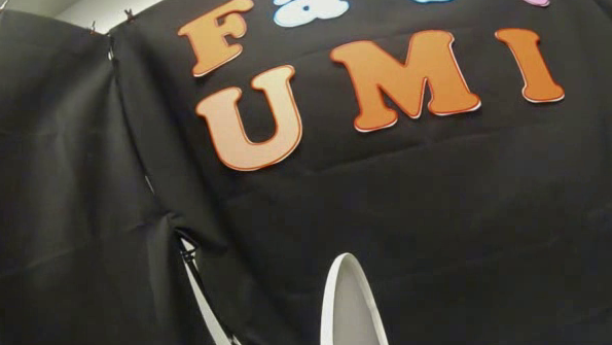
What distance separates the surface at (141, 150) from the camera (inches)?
41.7 inches
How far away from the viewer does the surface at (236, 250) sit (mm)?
1151 millimeters
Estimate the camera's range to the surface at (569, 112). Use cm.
86.5 centimeters
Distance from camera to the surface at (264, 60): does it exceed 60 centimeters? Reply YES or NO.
YES
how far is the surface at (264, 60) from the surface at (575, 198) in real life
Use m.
1.113 meters
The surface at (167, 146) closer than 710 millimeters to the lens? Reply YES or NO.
NO
